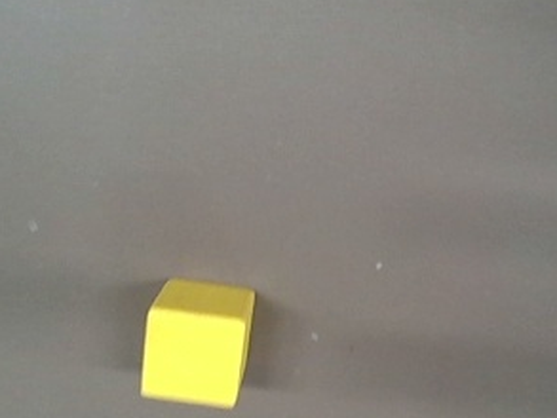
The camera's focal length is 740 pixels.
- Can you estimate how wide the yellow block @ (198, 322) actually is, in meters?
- The width across the yellow block @ (198, 322) works out to 0.051 meters.
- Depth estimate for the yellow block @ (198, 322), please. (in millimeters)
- Measured from the camera, the yellow block @ (198, 322) is 369 millimeters away.
